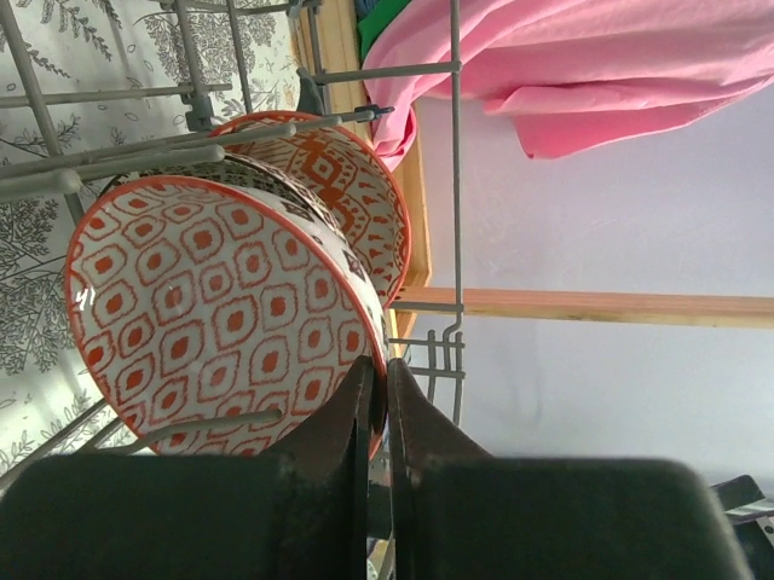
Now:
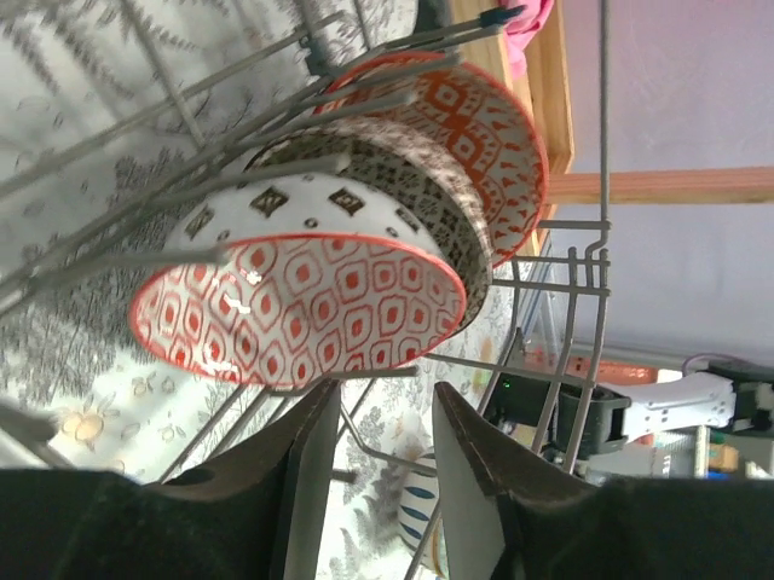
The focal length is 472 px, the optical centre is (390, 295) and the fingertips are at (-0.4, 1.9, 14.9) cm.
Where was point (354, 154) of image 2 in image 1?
[229, 172]
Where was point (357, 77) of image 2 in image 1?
[239, 128]
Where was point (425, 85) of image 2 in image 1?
[303, 155]
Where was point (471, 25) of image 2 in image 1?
[346, 114]
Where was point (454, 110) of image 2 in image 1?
[328, 183]
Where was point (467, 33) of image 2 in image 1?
[344, 115]
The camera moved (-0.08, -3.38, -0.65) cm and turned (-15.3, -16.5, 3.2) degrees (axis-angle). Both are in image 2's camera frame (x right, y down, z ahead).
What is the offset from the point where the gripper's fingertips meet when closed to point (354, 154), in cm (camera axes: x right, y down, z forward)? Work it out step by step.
Same point in image 1: (229, 172)
Lens distortion: small
Without the rotation = (229, 172) rotated by (15.3, 16.5, -3.2) degrees = (352, 42)
Disparity in y = 42 - 154 = -112 px
Pixels from centre = 42 - 295 = -253 px
Depth = (focal length × move down - pixels from centre × move ahead) / disparity = (472 × (-3.38) - (-253) × (-0.65)) / (-112) = (-1595.36 - 164.45) / (-112) = -1759.81 / (-112) = 15.7 cm
Right of the camera = (x - centre x) × depth / focal length = (354 - 390) × 15.7 / 472 = -1.2 cm
Down from the camera = (y - centre y) × depth / focal length = (154 - 295) × 15.7 / 472 = -4.7 cm
Offset = (right, down, depth) - fingertips = (-1.2, -4.7, 15.7) - (-0.4, 1.9, 14.9) = (-0.8, -6.6, 0.8) cm
Between the fingers? no
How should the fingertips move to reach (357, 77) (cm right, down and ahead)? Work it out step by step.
Same point in image 1: (239, 128)
Lens distortion: small
Without the rotation = (239, 128) rotated by (15.3, 16.5, -3.2) degrees = (356, -12)
Disparity in y = -12 - 77 = -89 px
Pixels from centre = -12 - 295 = -307 px
Depth = (focal length × move down - pixels from centre × move ahead) / disparity = (472 × (-3.38) - (-307) × (-0.65)) / (-89) = (-1595.36 - 199.55) / (-89) = -1794.91 / (-89) = 20.2 cm
Right of the camera = (x - centre x) × depth / focal length = (357 - 390) × 20.2 / 472 = -1.4 cm
Down from the camera = (y - centre y) × depth / focal length = (77 - 295) × 20.2 / 472 = -9.3 cm
Offset = (right, down, depth) - fingertips = (-1.4, -9.3, 20.2) - (-0.4, 1.9, 14.9) = (-1.0, -11.2, 5.3) cm
Between the fingers? no
